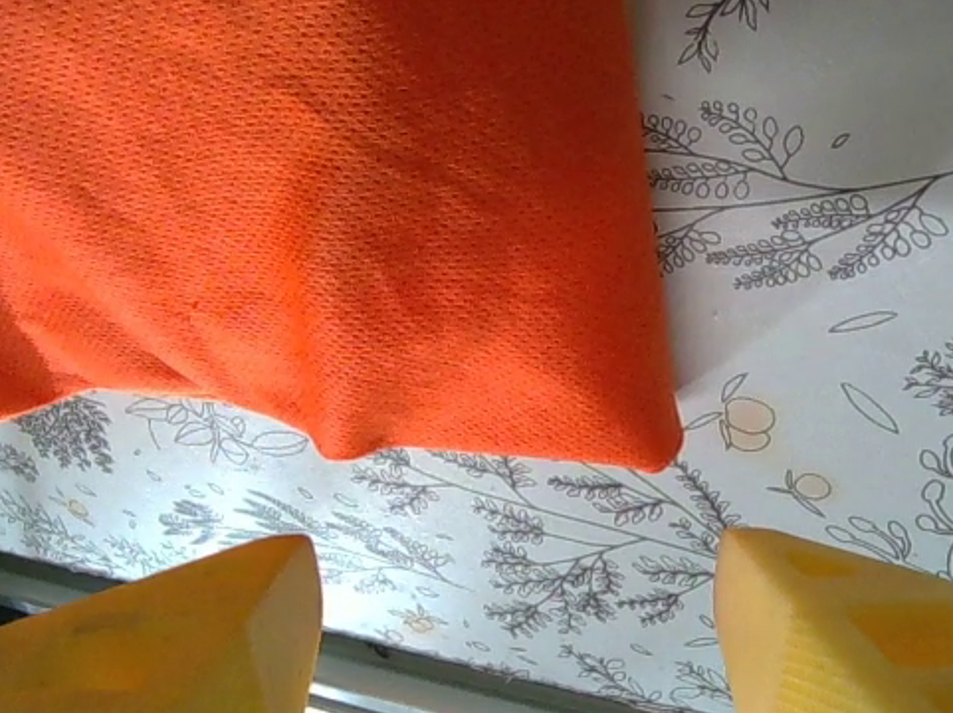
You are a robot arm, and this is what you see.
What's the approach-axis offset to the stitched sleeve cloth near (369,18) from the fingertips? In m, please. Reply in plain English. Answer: Looks like 0.043 metres.
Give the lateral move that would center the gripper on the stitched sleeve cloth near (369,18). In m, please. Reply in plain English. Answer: For the stitched sleeve cloth near (369,18): 0.020 metres left.
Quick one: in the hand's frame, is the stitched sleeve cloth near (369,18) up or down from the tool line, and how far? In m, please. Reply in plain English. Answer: Just 0.059 metres up.
